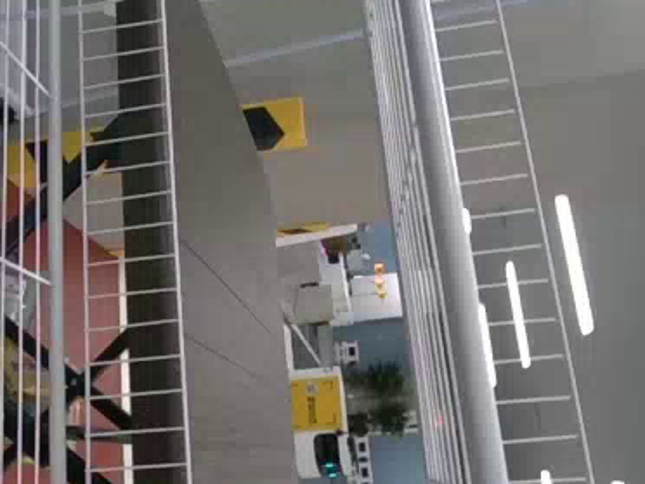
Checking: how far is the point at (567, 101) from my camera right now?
The camera is 173.1 centimeters from the point at (567, 101).

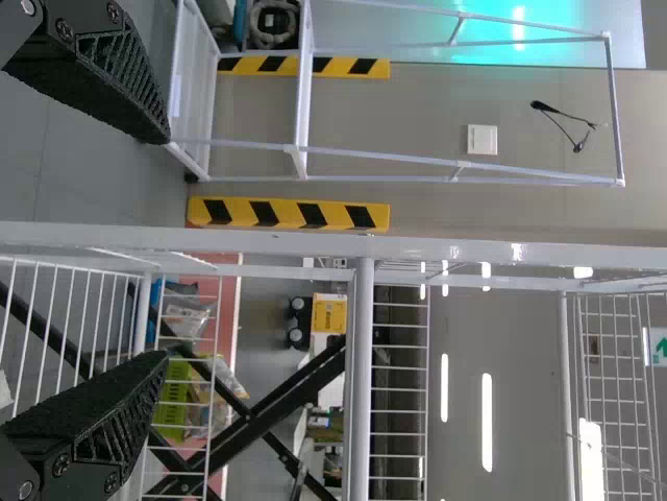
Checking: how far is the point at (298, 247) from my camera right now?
The camera is 28.5 centimeters from the point at (298, 247).

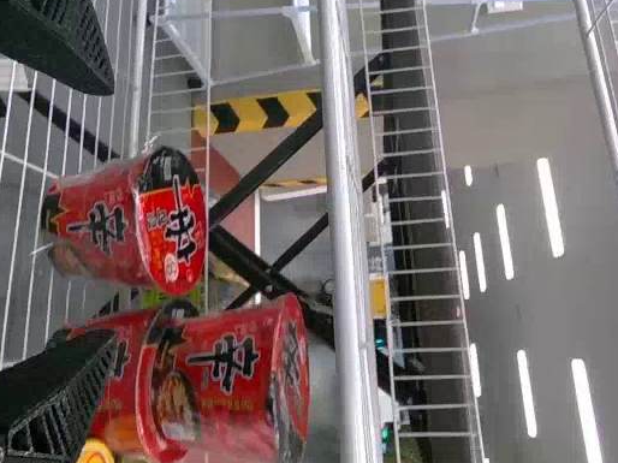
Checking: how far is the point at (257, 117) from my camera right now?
The camera is 172.5 centimeters from the point at (257, 117).

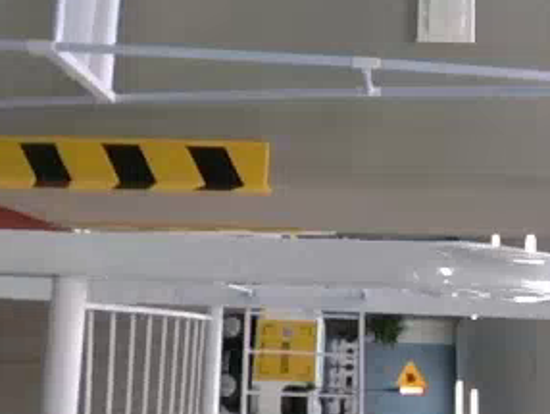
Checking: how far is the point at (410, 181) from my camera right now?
The camera is 154.2 centimeters from the point at (410, 181).

